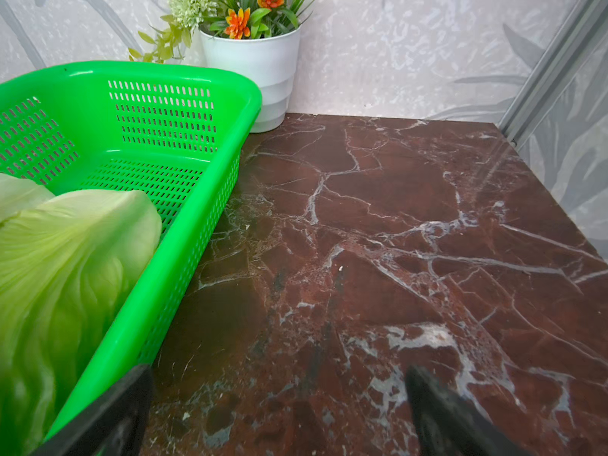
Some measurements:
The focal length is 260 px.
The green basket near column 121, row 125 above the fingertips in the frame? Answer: yes
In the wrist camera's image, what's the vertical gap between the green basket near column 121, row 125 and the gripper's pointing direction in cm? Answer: up by 5.2 cm
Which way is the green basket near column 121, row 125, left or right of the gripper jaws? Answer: left
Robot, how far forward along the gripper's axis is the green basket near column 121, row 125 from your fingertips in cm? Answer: 28.8 cm
